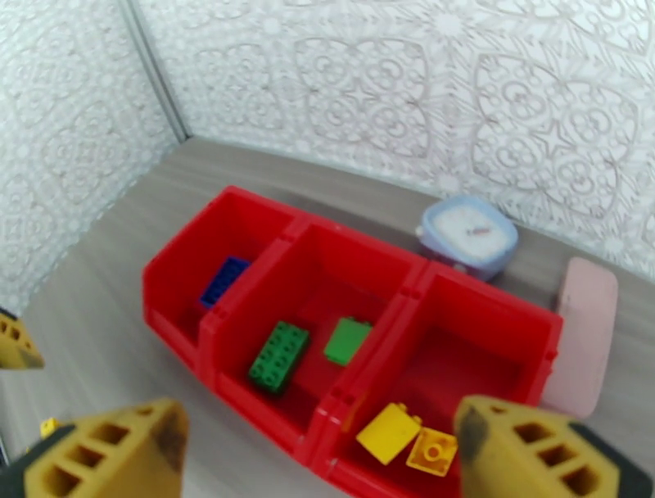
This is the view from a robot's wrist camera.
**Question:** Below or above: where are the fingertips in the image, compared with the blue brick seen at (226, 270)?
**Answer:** below

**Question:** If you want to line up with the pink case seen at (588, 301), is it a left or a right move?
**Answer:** right

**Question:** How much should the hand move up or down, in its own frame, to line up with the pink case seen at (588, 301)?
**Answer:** down: 2.8 inches

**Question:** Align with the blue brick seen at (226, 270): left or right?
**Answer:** left

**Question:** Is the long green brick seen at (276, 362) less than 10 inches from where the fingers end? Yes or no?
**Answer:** yes

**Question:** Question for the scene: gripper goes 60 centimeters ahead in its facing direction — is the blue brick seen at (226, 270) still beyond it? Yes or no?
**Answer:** no

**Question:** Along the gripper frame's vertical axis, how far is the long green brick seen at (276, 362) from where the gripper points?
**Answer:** down: 5.2 inches

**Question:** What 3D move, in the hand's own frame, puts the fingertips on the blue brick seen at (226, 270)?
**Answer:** left: 4.4 inches, down: 4.1 inches, forward: 10.3 inches

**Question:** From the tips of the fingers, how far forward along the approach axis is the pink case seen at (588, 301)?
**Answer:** 5.4 inches

